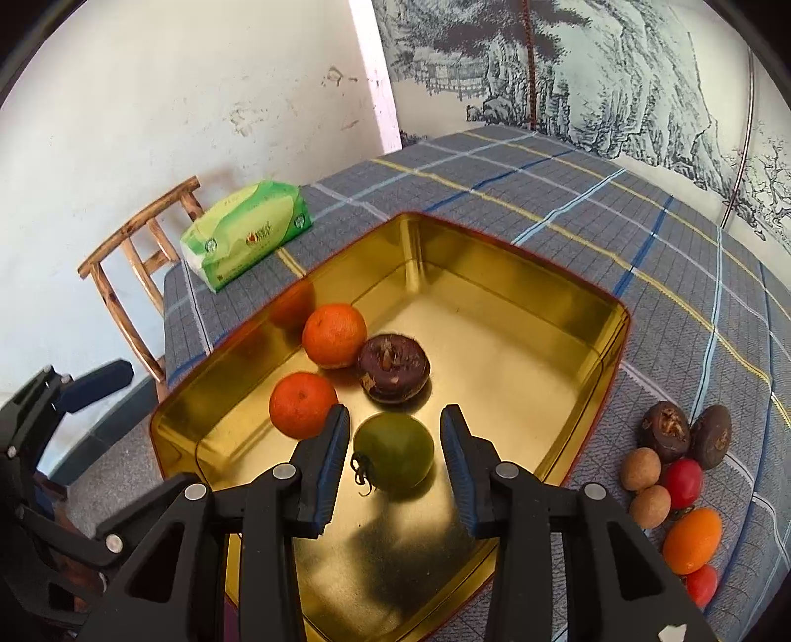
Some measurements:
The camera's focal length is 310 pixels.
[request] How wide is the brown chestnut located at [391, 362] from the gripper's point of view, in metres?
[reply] 0.040 m
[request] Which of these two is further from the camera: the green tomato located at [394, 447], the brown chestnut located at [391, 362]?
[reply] the brown chestnut
